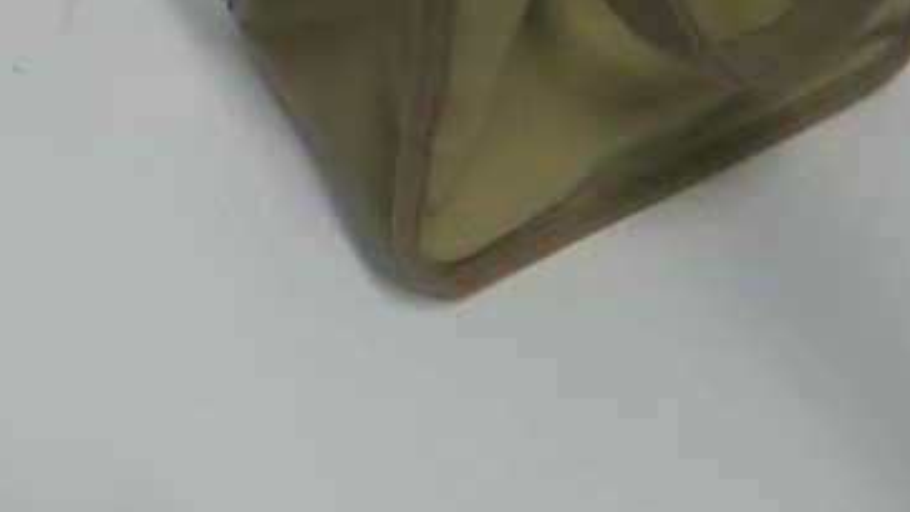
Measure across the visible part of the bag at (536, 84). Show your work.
Actual size ≈ 20.0 cm
Edges: (276, 84), (878, 84)
Size in pixels = 878 - 276 = 602 px
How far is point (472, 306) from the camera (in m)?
0.378
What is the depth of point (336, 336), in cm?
37.1
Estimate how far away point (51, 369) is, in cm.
36.1
